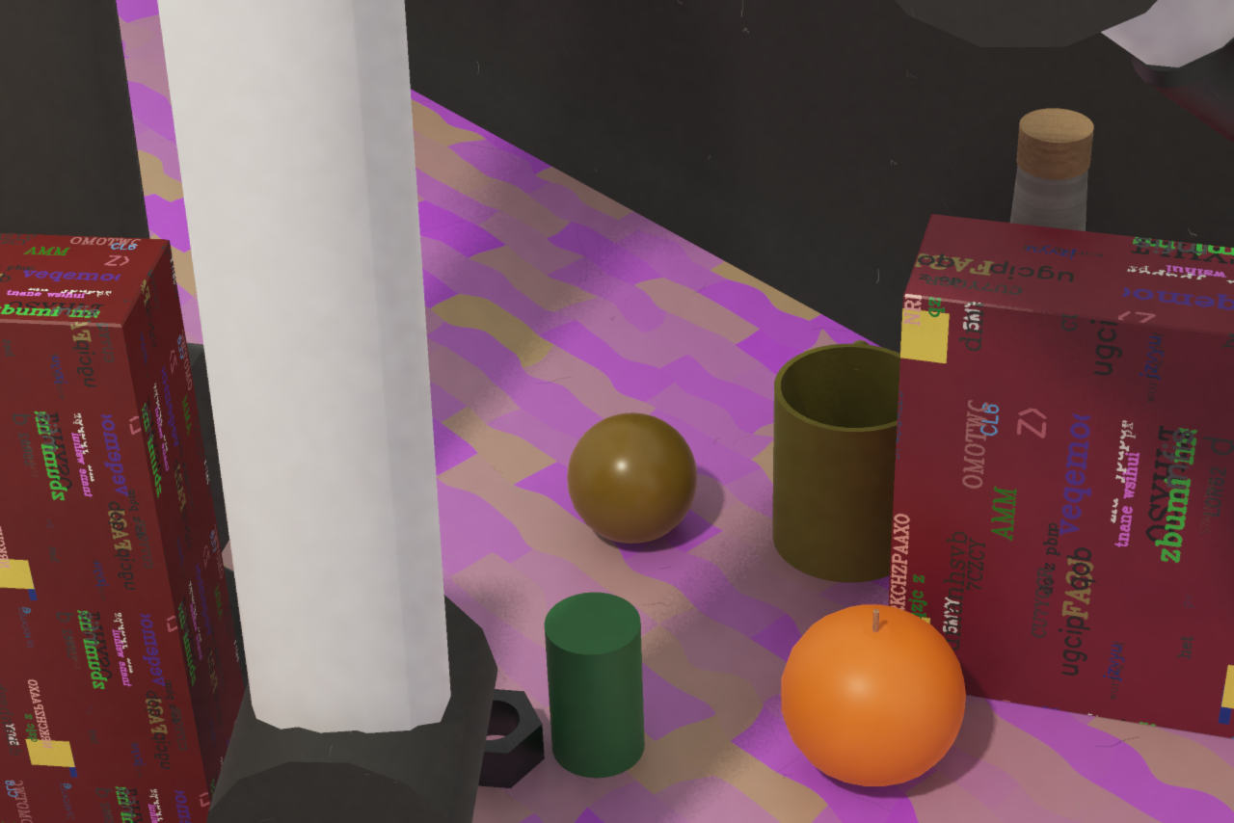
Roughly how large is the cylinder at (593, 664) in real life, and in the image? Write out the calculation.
Physical size ~ 7.8 cm
Endpoints: (591, 593), (598, 777)
Size in pixels = sqrt((598 - 591)**2 + (777 - 593)**2) = 184 px
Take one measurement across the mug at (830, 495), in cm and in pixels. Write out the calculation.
Physical size ~ 11.0 cm
Endpoints: (827, 579), (838, 344)
Size in pixels = sqrt((838 - 827)**2 + (579 - 344)**2) = 235 px
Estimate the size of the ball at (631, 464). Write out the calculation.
Physical size ~ 6.1 cm
Endpoints: (631, 412), (631, 543)
Size in pixels = 543 - 412 = 131 px
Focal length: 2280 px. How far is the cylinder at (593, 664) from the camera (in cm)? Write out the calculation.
Distance from the camera = focal length * physical size / size in pixels = 2280 * 7.8 / 184 = 96.7 cm
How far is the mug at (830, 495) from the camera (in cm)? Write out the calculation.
Distance from the camera = focal length * physical size / size in pixels = 2280 * 11.0 / 235 = 106.7 cm
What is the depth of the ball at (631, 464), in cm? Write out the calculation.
Distance from the camera = focal length * physical size / size in pixels = 2280 * 6.1 / 131 = 106.2 cm
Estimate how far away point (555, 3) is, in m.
1.425
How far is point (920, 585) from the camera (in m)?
0.967
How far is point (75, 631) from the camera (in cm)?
79.8
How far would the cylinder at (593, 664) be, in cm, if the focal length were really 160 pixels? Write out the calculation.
Distance from the camera = focal length * physical size / size in pixels = 160 * 7.8 / 184 = 6.8 cm
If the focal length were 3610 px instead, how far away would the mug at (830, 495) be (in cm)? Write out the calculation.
Distance from the camera = focal length * physical size / size in pixels = 3610 * 11.0 / 235 = 169.0 cm
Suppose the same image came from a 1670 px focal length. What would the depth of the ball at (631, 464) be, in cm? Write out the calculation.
Distance from the camera = focal length * physical size / size in pixels = 1670 * 6.1 / 131 = 77.8 cm
